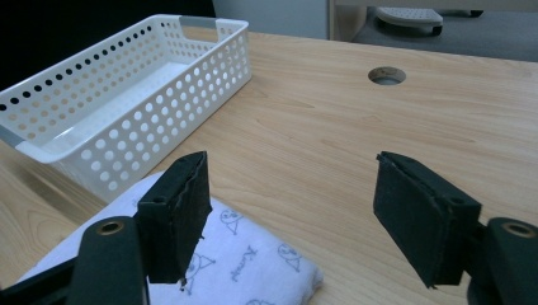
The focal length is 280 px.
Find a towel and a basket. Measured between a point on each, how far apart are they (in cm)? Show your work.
Towel: pixel (249, 270), depth ≈ 19.4 cm
Basket: pixel (102, 113), depth ≈ 42.3 cm
Difference in the image plane ≈ 28.2 cm
Depth difference = 42.3 − 19.4 = 22.9 cm
Total distance = √(difference in the image plane² + depth difference²) = √(28.2² + 22.9²) = 36.3 cm
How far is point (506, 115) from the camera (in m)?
0.296
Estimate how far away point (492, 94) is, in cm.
32.3
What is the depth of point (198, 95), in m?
0.338
